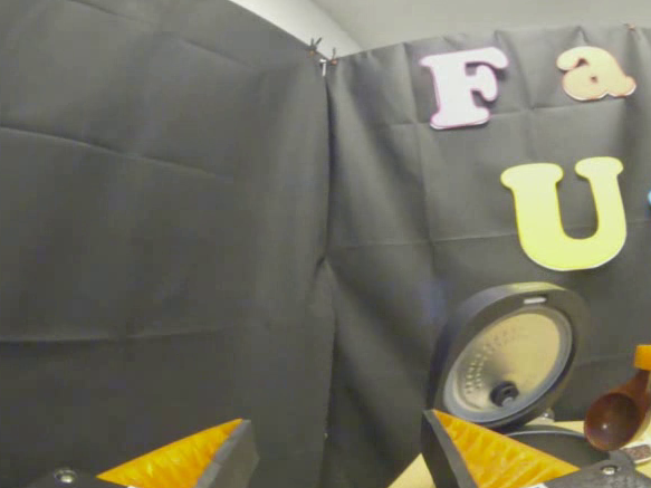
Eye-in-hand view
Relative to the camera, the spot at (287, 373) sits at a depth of 0.91 m.
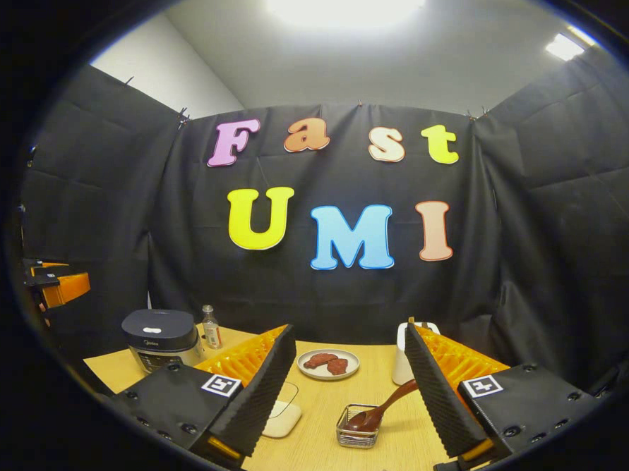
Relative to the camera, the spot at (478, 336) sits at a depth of 0.74 m.
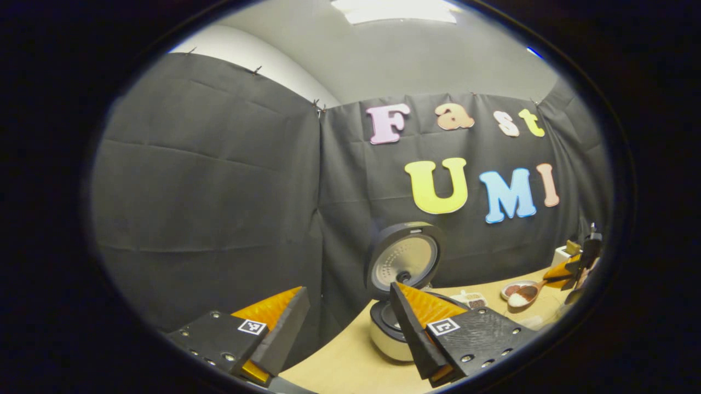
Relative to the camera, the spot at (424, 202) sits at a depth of 0.90 m.
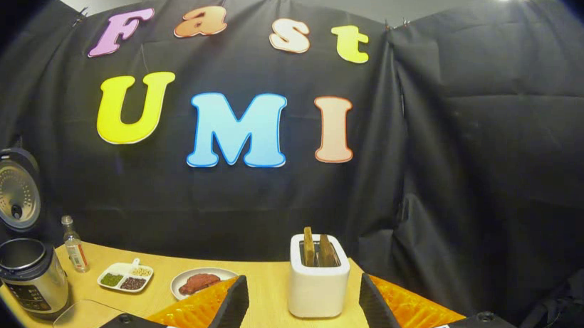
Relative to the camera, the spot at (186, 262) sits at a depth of 0.61 m.
